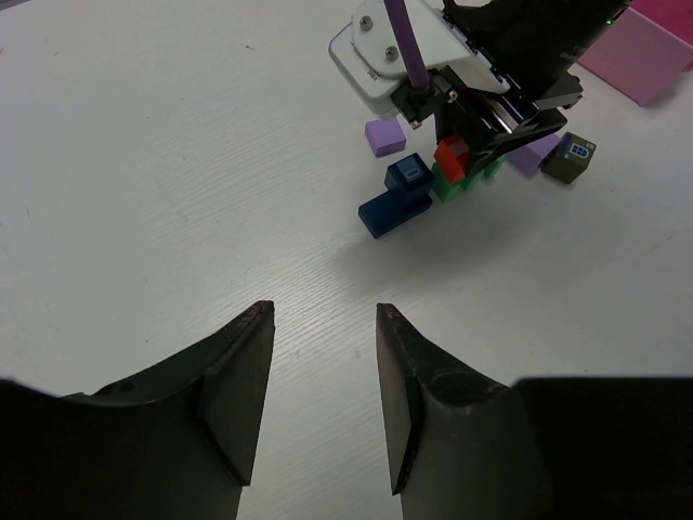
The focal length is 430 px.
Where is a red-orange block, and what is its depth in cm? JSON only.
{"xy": [450, 156], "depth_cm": 33.2}
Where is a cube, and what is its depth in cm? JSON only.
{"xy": [571, 157], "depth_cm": 37.0}
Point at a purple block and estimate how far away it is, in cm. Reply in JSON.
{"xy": [386, 138], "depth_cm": 39.1}
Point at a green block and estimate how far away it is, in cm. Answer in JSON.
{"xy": [446, 190], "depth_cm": 37.1}
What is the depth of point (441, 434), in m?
0.060
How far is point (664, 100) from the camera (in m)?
0.426
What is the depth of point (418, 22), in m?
0.180
